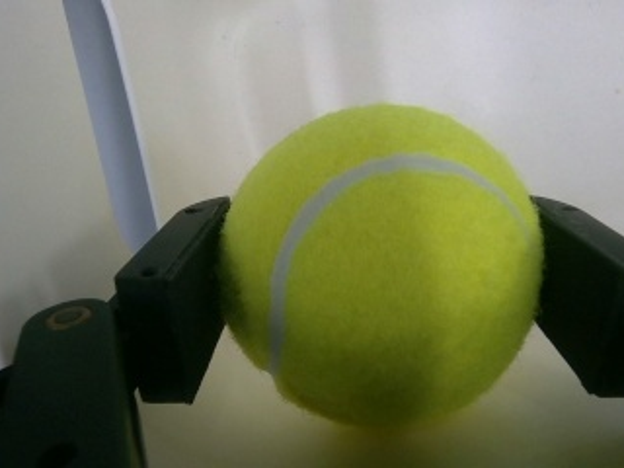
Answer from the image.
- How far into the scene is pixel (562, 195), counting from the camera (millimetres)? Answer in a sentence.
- Measured from the camera, pixel (562, 195) is 191mm away.
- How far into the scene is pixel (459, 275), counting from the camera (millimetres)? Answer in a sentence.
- Measured from the camera, pixel (459, 275) is 76mm away.
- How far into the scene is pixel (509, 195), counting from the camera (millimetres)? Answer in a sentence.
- Measured from the camera, pixel (509, 195) is 81mm away.
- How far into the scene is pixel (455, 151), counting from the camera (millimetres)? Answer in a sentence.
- Measured from the camera, pixel (455, 151) is 80mm away.
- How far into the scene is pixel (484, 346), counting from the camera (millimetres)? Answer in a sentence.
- Measured from the camera, pixel (484, 346) is 78mm away.
